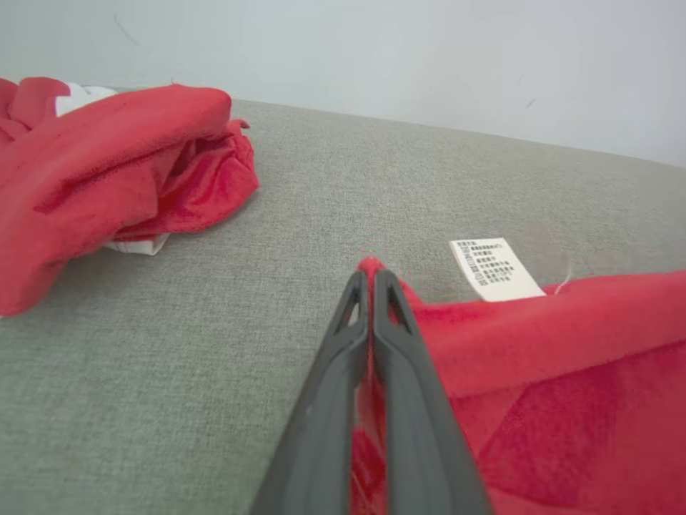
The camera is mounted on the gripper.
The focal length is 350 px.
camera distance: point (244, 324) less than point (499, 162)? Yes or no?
Yes.
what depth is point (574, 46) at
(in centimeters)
About 43.5 cm.
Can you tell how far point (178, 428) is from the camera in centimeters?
About 12.5 cm.
